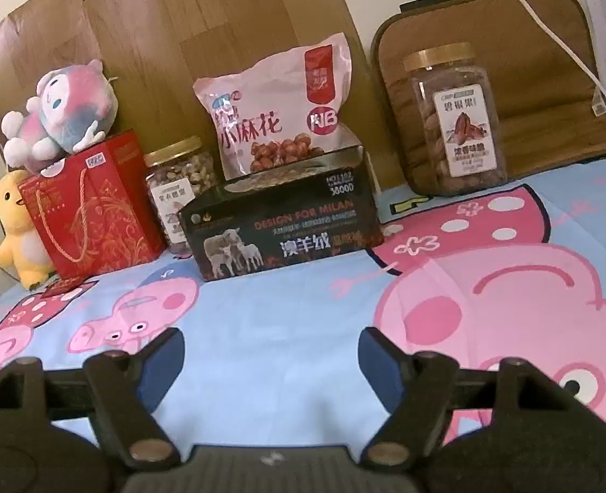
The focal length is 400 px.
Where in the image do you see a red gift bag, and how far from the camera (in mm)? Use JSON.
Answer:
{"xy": [95, 212], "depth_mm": 533}

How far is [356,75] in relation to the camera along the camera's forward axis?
534mm

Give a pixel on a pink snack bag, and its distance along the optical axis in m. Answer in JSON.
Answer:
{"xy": [280, 109], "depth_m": 0.515}

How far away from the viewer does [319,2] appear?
0.499m

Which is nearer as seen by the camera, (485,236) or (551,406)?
(551,406)

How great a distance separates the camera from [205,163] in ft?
1.788

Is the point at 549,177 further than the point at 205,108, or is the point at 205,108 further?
the point at 205,108

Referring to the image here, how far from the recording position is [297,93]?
1.694ft

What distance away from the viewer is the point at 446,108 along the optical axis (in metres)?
0.395

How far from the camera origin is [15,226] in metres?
0.565

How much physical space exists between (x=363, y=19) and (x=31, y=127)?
21.16 inches

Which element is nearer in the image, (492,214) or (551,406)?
(551,406)

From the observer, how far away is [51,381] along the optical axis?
0.249 ft

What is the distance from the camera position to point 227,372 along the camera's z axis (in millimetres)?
273

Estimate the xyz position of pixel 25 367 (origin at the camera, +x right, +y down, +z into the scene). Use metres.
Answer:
(-0.063, 0.028, 0.073)

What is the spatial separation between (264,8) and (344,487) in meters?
0.598

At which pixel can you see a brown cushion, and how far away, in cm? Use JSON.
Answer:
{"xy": [533, 67], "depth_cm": 47.1}

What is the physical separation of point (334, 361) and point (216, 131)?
0.408 meters

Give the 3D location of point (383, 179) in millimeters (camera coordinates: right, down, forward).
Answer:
(118, -97, 574)

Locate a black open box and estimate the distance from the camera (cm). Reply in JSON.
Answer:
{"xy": [283, 230], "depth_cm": 38.6}

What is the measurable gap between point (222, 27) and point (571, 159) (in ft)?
1.680
